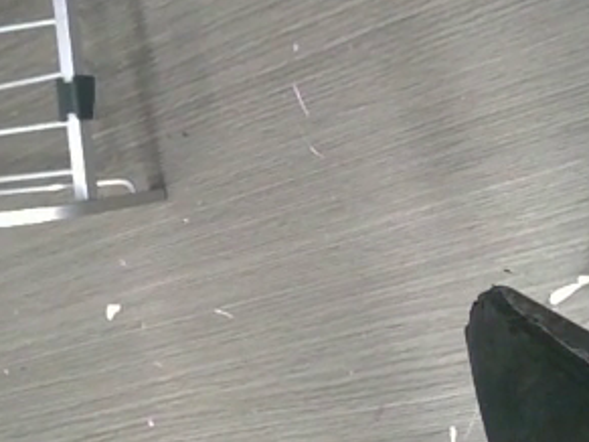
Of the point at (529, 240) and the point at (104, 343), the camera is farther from the point at (104, 343).
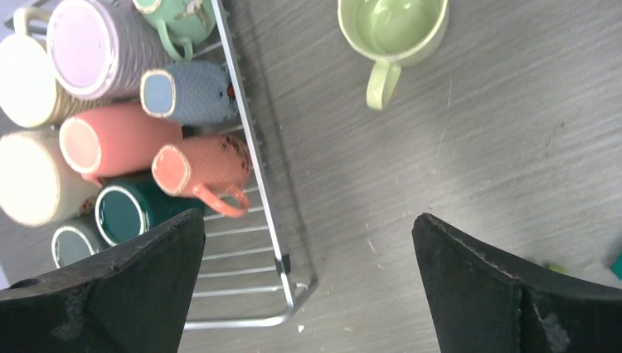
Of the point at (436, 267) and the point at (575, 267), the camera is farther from the point at (575, 267).
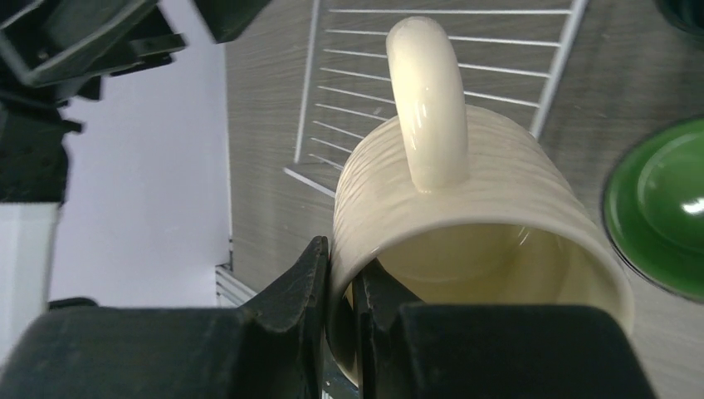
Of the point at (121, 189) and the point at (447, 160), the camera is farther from the point at (121, 189).
